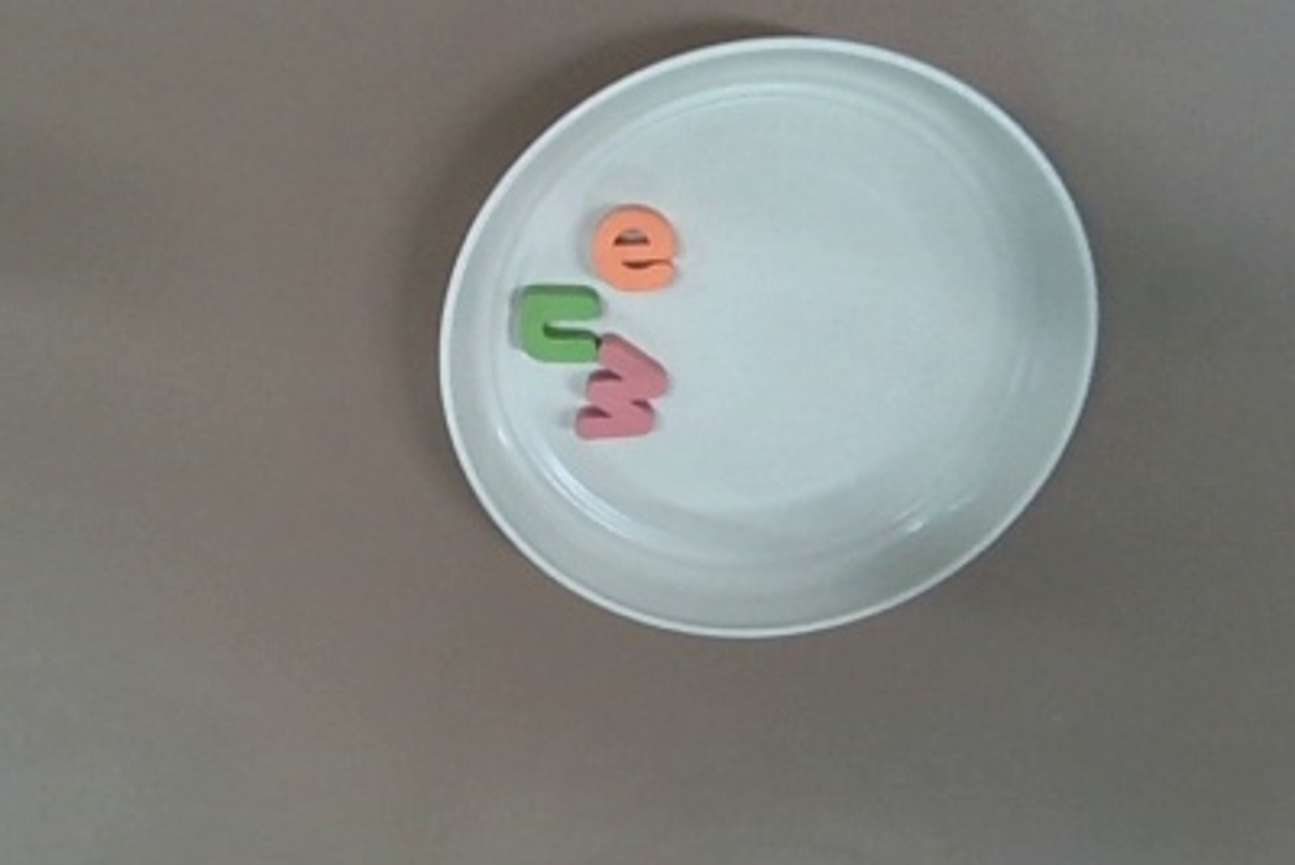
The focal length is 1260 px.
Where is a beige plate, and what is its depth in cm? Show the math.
Location: (959, 494)
Endpoints: (438, 338), (1095, 338)
Apparent size = 1095 − 438 = 657 px
Physical size ≈ 19.8 cm
Distance = focal length × physical size ÷ apparent size = 1260 × 19.8 ÷ 657 = 38.0 cm
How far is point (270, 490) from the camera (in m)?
0.434
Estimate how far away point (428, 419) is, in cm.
42.0
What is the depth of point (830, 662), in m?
0.465
